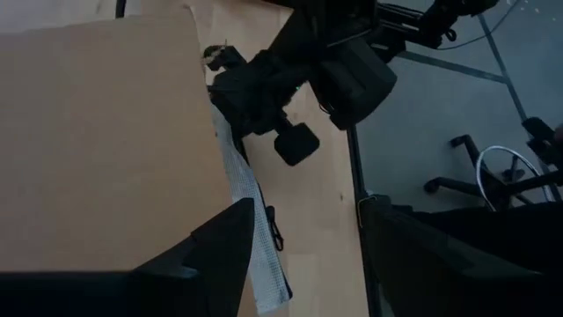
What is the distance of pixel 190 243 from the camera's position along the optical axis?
69 mm

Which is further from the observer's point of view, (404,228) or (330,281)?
(330,281)

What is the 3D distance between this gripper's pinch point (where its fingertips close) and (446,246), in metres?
0.051

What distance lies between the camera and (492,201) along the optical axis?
1.559 meters

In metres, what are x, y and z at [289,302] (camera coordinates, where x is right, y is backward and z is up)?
(0.008, -0.382, -0.190)

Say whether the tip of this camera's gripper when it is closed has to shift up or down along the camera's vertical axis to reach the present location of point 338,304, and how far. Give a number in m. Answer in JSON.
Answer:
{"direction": "down", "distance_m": 0.185}

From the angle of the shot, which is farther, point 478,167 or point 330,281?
point 478,167

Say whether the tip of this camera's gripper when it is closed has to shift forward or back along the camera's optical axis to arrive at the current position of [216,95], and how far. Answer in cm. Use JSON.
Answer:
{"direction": "forward", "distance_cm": 20.0}

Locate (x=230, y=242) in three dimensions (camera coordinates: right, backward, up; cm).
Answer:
(-1.4, -7.3, -2.1)

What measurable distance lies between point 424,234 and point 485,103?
8.166ft

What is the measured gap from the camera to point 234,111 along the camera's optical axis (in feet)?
1.003

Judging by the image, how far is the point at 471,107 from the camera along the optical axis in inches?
78.10

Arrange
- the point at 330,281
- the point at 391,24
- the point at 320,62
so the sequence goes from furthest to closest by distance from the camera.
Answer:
the point at 391,24 > the point at 330,281 > the point at 320,62

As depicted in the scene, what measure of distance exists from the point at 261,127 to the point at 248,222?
26.1cm

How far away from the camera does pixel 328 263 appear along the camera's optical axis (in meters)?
0.422

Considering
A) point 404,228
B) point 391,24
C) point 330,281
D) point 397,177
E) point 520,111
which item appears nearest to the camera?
point 404,228

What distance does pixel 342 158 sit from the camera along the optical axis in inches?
19.82

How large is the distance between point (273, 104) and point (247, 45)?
246mm

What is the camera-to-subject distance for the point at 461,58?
219.8 cm

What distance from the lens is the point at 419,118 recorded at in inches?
69.14

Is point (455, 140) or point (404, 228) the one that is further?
point (455, 140)

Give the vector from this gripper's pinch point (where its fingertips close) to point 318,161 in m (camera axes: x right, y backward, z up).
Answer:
(0.050, -0.375, 0.018)

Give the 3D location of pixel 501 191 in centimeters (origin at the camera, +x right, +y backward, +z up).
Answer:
(119.6, -154.4, -16.6)

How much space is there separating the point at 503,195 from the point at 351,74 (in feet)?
5.626

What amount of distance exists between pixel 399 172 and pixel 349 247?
1.210 meters

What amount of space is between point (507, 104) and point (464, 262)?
2.721 m

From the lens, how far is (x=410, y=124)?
1706 millimetres
